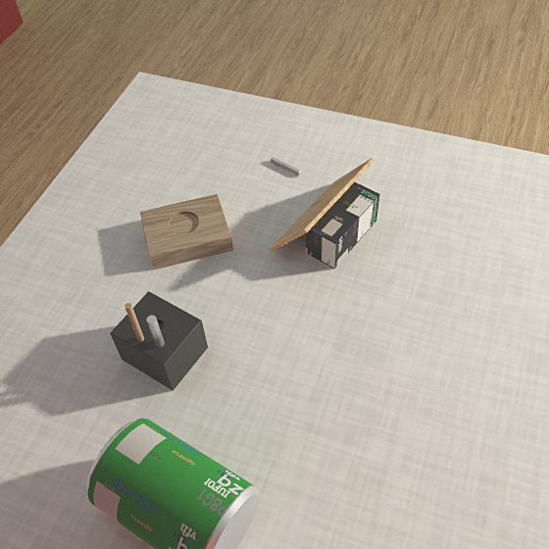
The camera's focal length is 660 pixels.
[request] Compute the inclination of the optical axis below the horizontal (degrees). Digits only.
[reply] 53
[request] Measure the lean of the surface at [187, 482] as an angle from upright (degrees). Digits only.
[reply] 81
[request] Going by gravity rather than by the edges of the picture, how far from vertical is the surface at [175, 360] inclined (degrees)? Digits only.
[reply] 1
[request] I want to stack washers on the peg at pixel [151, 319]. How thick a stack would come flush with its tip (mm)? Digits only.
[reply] 38
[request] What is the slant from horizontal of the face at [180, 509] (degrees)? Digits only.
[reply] 18
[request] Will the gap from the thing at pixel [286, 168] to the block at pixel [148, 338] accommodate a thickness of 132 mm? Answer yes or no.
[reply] Yes.
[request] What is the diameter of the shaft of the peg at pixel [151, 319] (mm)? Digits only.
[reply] 8
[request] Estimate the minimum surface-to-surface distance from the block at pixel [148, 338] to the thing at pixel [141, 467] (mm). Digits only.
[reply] 48
